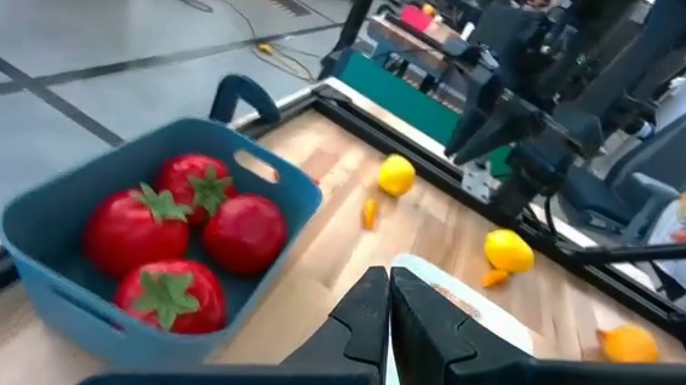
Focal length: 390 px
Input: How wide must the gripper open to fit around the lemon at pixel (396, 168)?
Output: 5.0 centimetres
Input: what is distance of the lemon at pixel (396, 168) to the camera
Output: 55.1 centimetres
